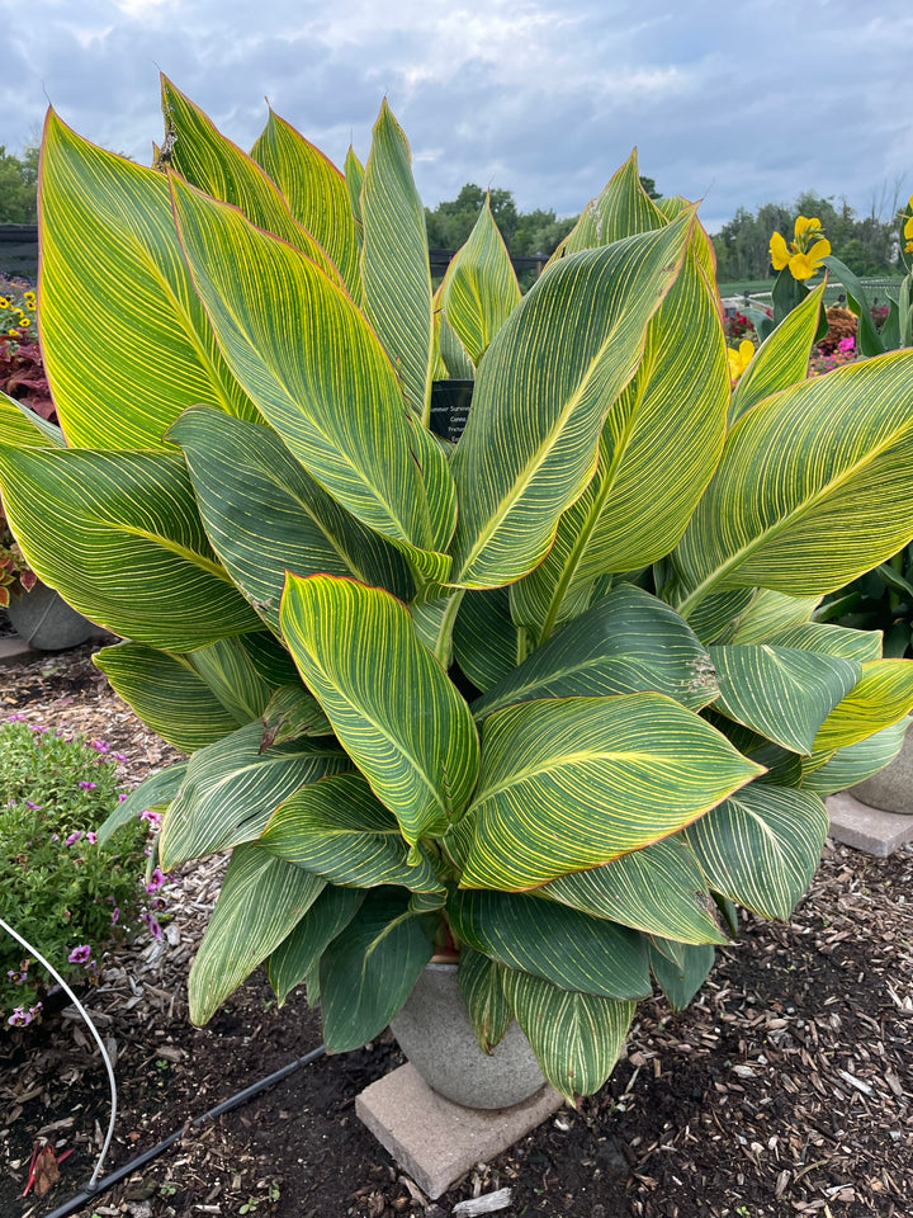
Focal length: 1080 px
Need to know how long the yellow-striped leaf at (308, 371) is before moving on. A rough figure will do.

About 49 cm

